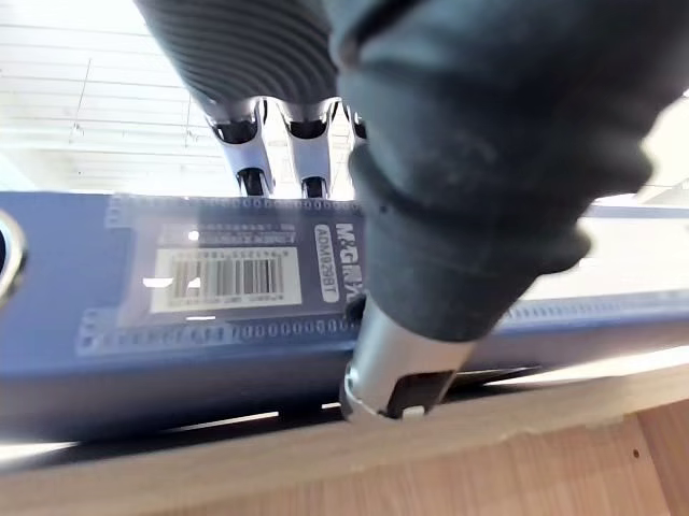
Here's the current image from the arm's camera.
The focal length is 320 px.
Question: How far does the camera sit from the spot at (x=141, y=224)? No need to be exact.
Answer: 10 cm

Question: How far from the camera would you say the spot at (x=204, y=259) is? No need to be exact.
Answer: 10 cm

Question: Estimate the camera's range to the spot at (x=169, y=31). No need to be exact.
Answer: 6 cm

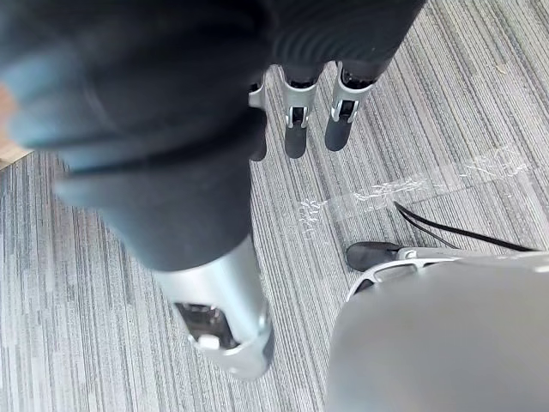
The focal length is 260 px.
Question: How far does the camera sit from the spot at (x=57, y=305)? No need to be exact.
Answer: 90 cm

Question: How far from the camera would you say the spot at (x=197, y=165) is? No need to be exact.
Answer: 5 cm

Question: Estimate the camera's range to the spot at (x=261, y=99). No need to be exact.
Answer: 13 cm

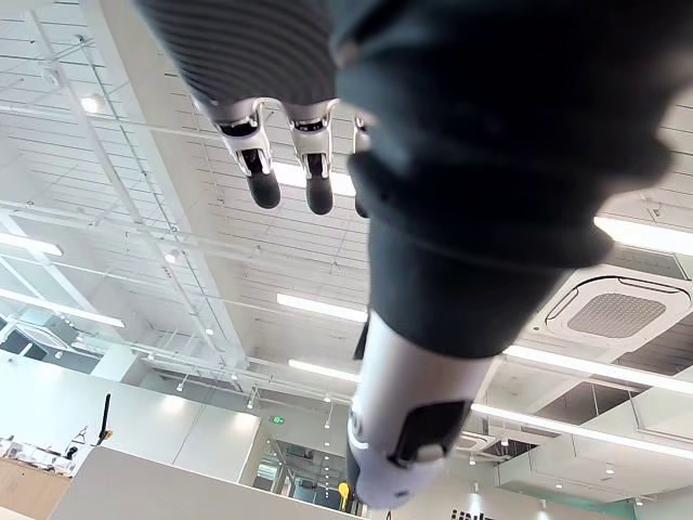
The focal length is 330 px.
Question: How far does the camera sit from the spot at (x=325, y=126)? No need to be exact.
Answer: 12 cm

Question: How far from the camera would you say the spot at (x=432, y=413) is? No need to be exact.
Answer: 6 cm

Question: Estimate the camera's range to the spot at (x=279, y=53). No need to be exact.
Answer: 6 cm

